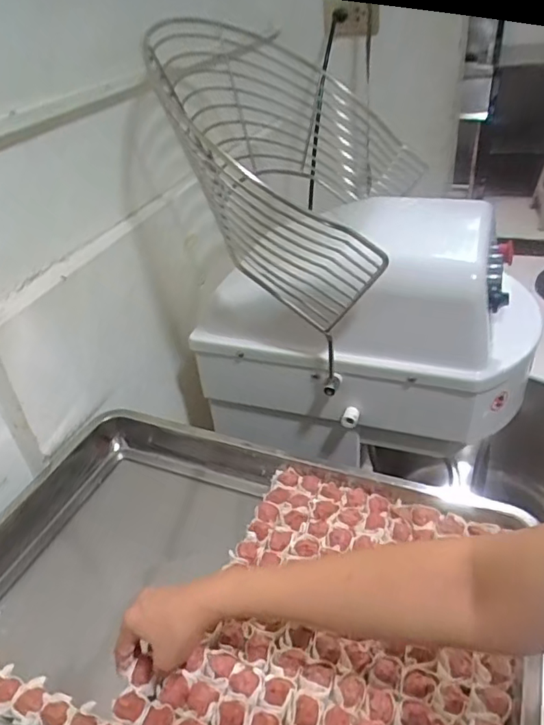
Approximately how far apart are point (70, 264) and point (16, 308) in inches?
5.04

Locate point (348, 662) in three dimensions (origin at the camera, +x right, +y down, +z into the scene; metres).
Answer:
(0.070, 0.273, 0.492)

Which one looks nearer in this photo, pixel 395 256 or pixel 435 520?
pixel 435 520

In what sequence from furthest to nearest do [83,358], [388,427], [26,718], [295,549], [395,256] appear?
[395,256] > [388,427] > [83,358] > [295,549] > [26,718]

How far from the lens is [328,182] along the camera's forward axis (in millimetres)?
1023

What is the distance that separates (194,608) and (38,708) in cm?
18.8

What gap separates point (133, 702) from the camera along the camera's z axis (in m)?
0.476

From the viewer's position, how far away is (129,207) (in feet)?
2.827

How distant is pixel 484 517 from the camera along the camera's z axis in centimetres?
59.2

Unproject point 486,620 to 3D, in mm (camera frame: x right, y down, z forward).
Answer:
(134, 161, 336)

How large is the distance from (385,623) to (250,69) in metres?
0.874

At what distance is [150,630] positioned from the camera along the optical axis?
451mm

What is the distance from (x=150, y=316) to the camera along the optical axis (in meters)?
0.907

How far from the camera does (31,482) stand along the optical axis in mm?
711

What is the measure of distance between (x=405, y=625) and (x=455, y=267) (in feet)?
1.562

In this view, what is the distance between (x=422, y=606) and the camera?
1.193ft

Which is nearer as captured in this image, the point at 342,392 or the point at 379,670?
the point at 379,670

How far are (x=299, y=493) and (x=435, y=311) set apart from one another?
12.60 inches

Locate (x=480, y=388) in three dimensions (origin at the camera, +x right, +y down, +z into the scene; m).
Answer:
(0.285, 0.036, 0.737)

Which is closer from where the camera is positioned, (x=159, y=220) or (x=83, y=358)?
(x=83, y=358)

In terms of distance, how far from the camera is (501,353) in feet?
2.469

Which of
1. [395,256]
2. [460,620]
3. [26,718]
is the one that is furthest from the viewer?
[395,256]

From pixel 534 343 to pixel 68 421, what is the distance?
25.73 inches
